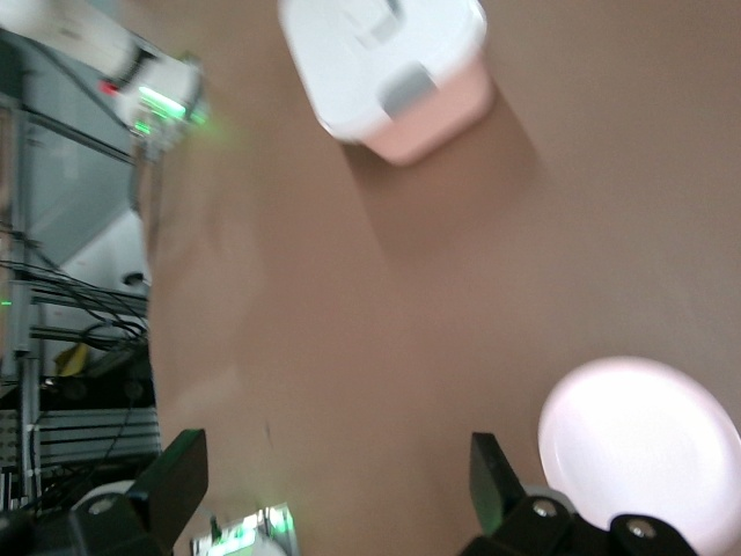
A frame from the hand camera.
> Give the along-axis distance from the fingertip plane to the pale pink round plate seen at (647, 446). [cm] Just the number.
28.0
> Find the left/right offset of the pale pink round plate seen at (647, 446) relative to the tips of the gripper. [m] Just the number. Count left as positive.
-0.299
